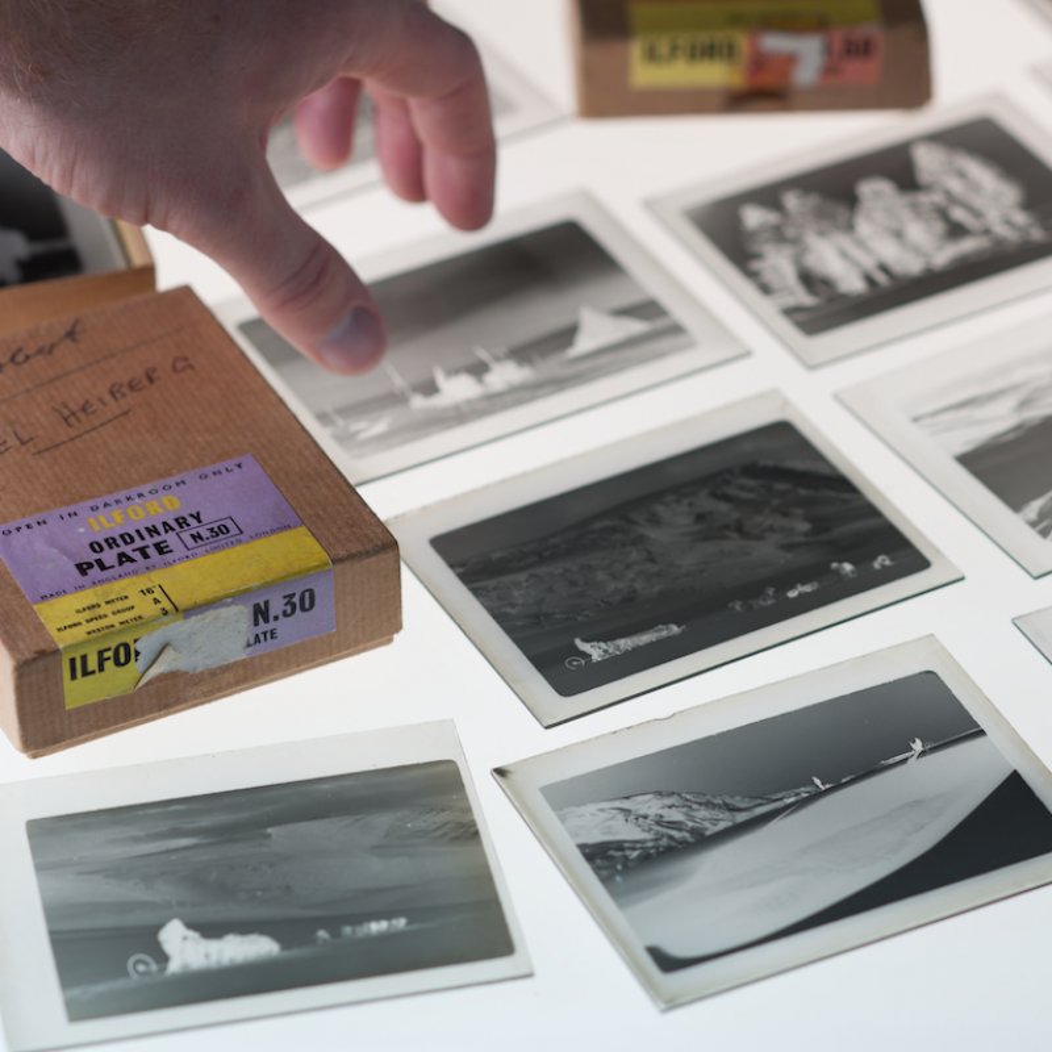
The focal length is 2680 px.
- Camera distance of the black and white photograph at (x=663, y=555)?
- 25.0 inches.
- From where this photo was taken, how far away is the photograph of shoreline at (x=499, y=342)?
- 27.3 inches.
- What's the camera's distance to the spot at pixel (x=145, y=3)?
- 23.8 inches.
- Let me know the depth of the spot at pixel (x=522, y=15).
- 32.0 inches.
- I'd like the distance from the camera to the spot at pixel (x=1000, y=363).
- 27.1 inches.
